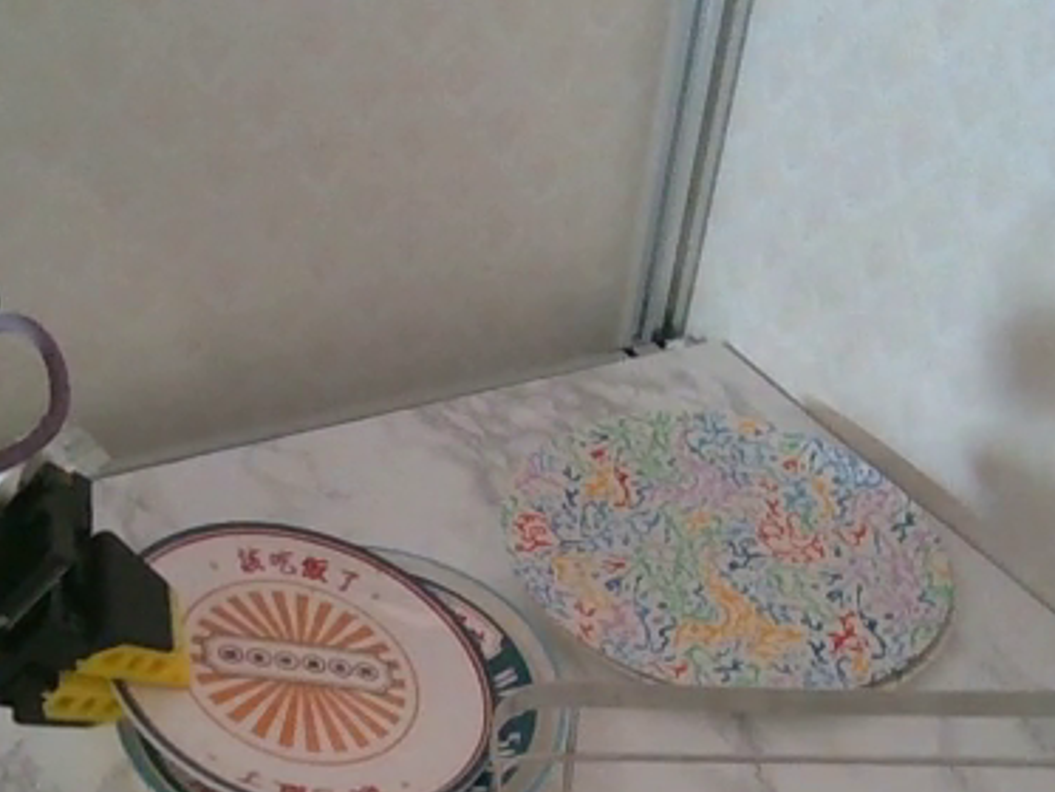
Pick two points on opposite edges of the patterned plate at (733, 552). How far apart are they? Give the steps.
Real span ≈ 25.1 cm
Edges: (507, 545), (943, 545)
Apparent span = 943 - 507 = 436 px
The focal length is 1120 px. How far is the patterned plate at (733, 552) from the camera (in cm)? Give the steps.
Depth = focal length * real span / apparent span = 1120 * 25.1 / 436 = 64.5 cm
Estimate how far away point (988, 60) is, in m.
0.576
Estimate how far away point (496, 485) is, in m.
0.704
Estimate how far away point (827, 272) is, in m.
0.728
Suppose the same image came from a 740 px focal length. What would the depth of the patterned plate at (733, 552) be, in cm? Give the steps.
Depth = focal length * real span / apparent span = 740 * 25.1 / 436 = 42.6 cm
